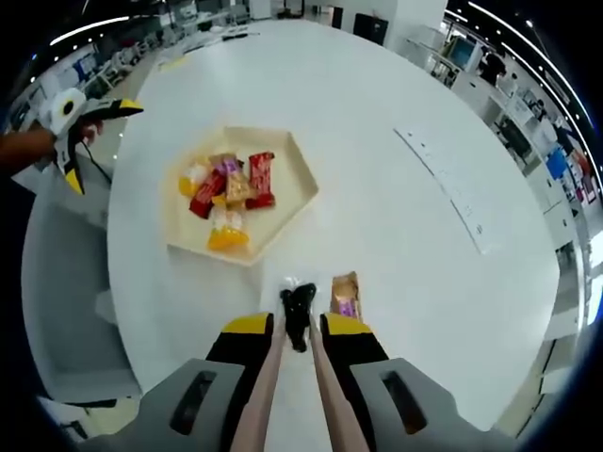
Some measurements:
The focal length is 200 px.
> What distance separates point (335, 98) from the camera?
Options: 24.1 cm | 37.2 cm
37.2 cm
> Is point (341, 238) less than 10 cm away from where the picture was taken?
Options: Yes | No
No
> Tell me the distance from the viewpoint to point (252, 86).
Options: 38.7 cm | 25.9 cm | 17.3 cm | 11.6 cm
38.7 cm
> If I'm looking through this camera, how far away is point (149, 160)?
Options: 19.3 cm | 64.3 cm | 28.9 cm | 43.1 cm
28.9 cm
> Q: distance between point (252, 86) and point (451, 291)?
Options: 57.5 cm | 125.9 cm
57.5 cm
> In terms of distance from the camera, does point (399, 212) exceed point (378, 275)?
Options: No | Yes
Yes
